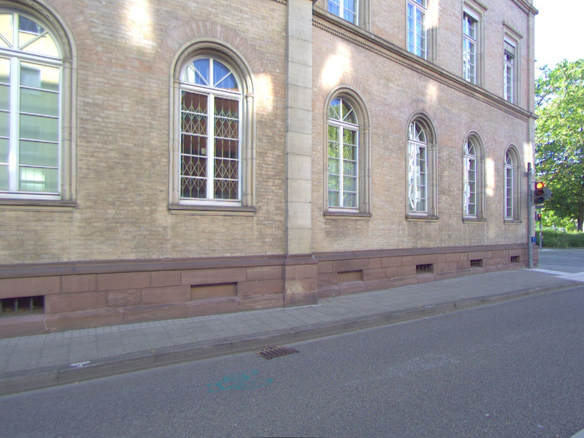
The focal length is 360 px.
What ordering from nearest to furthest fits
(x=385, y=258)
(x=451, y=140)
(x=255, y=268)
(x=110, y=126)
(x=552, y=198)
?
(x=110, y=126) → (x=255, y=268) → (x=385, y=258) → (x=451, y=140) → (x=552, y=198)

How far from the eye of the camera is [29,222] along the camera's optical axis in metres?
5.02

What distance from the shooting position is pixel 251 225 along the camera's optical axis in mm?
6670

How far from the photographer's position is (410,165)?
10.4 meters

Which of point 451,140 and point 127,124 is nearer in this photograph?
point 127,124

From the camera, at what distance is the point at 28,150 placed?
18.4 ft

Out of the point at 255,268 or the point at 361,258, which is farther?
the point at 361,258

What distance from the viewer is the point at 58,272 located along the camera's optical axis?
5.12 meters

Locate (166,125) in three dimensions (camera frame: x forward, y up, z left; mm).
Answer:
(5966, 1494, 2089)

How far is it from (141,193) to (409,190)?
7.44 m

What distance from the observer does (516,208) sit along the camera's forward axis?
14271 millimetres

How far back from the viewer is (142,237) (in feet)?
18.8

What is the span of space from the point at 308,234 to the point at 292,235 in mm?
660

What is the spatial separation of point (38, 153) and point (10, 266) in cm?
182

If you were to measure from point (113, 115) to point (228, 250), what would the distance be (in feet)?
9.16

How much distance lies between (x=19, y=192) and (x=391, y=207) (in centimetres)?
775

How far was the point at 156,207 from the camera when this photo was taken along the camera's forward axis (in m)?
5.83

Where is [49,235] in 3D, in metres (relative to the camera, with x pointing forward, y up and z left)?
(5.13, -0.23, 3.49)

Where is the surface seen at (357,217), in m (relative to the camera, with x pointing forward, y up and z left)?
(8.58, 0.03, -1.56)

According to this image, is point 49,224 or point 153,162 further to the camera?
point 153,162

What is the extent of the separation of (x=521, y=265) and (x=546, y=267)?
826mm

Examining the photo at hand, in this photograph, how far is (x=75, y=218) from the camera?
5288mm

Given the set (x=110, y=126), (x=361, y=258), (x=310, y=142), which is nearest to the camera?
(x=110, y=126)
